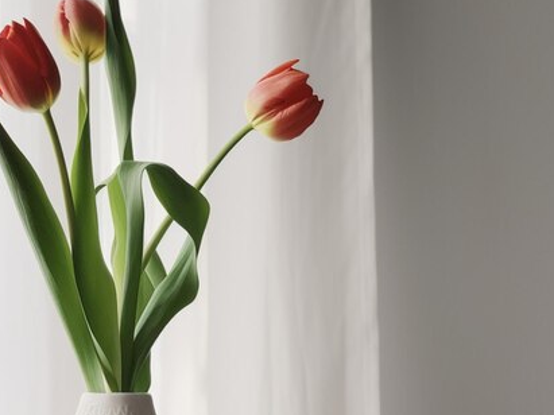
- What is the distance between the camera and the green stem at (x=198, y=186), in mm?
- Around 973 millimeters.
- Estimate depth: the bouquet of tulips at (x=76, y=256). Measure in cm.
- Estimated at 95 centimeters.
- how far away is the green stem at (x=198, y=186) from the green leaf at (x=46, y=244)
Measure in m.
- roughly 0.11 meters
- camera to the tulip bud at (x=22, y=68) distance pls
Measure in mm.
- Depth: 926 millimeters.
